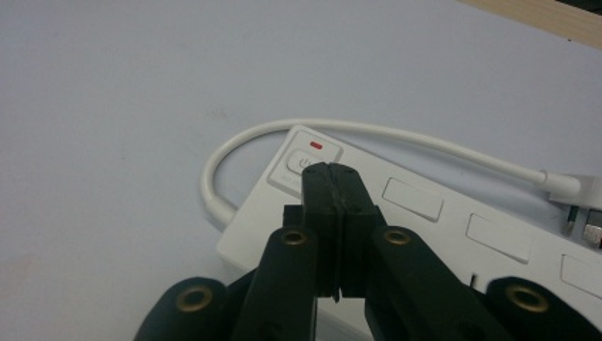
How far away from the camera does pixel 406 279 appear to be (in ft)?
0.192

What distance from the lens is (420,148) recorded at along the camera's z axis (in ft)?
0.665

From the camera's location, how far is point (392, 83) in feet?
0.755

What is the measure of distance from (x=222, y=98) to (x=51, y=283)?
146mm

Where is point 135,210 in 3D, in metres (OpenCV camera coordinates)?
(-0.096, 0.024, 0.179)

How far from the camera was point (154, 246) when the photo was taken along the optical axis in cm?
16.9

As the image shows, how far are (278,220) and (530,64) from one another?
0.783 ft

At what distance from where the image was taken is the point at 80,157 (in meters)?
0.195

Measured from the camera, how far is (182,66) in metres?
0.235

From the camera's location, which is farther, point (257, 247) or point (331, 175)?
point (257, 247)

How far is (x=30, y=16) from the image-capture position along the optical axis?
260mm

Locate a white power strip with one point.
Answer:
(426,213)

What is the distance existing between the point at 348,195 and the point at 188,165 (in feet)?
0.448

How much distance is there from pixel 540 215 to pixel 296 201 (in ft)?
0.484

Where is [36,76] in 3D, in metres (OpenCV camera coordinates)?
(-0.196, -0.070, 0.228)

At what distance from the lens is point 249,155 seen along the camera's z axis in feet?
0.645

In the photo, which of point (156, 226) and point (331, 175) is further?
point (156, 226)

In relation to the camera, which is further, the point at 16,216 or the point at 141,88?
the point at 141,88
